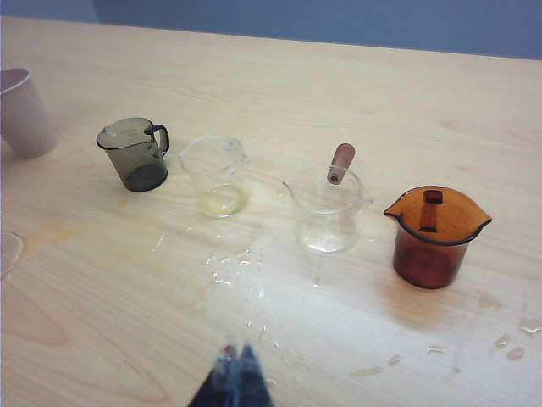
how far past point (109, 192) is point (47, 79), depth-wise
Use a full sentence.
Point (47, 79) sits deeper in the scene than point (109, 192), by 24.4 cm.
How far is point (314, 325) from me, looking through this camera? Tell me briefly.
Point (314, 325) is at a depth of 29.3 cm.
Which one is farther, camera-wise: point (307, 278) or point (484, 389)? Use a full sentence.
Looking at point (307, 278) and point (484, 389), the one further back is point (307, 278).
What is the direct line distance between point (47, 79) and point (307, 278)? Tell me briefly.
The distance separating point (47, 79) and point (307, 278) is roughly 62.1 cm.
Taking 100 cm as the threshold, is point (301, 96) beyond it from the camera? True or false?
False
Could you estimate how far point (343, 180) is from the camera? Tell me briefly.
The scene depth at point (343, 180) is 35.3 cm.
